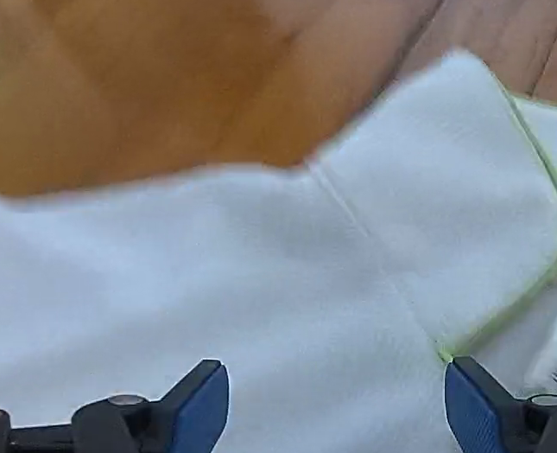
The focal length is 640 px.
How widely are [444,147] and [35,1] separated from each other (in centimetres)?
42.7

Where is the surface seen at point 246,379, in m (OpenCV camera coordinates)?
(-0.011, 0.050, 0.205)

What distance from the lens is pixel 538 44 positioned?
0.267 m

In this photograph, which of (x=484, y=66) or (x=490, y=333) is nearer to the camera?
(x=490, y=333)

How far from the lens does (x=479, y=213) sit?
0.218 m

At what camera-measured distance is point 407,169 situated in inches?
9.43

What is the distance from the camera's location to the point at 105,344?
0.237 metres

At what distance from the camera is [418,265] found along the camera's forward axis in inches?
8.26

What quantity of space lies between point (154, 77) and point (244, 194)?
0.437ft

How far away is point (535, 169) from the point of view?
0.224m

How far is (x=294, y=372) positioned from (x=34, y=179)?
20.8 centimetres

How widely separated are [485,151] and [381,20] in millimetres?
116

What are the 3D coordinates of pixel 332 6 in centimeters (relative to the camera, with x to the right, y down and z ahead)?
(2.8, -12.2, 34.0)

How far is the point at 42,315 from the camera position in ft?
0.843

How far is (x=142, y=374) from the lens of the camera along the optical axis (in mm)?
224

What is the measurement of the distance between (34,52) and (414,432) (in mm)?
399

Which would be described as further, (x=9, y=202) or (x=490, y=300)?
(x=9, y=202)

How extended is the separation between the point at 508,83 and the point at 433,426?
0.515 feet

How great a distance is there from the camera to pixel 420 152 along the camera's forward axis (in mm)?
243

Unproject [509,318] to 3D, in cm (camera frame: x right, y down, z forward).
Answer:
(7.0, 2.8, 18.6)
